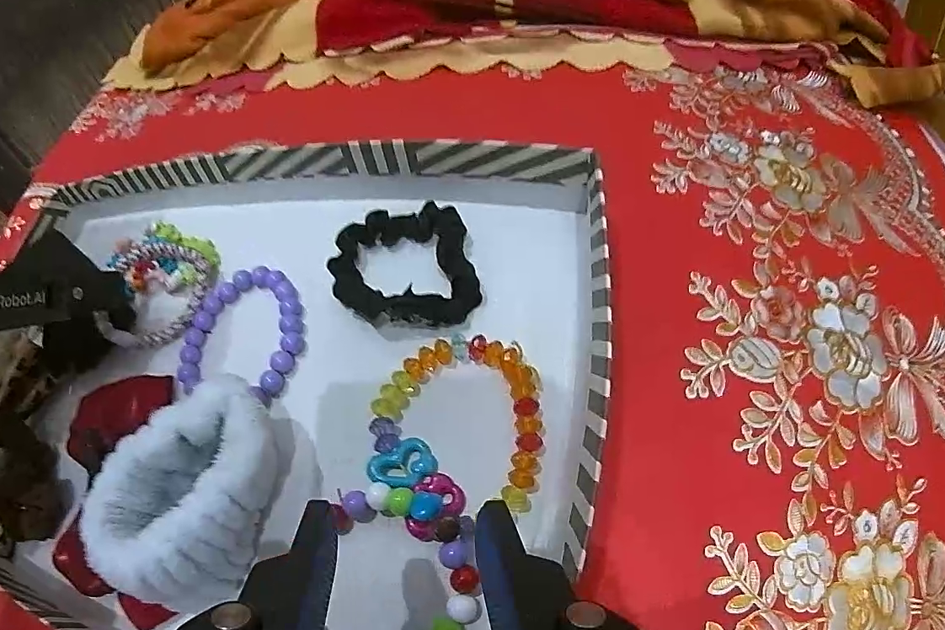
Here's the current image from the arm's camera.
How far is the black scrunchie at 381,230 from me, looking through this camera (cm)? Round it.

22 cm

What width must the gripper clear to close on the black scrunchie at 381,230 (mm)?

57 mm

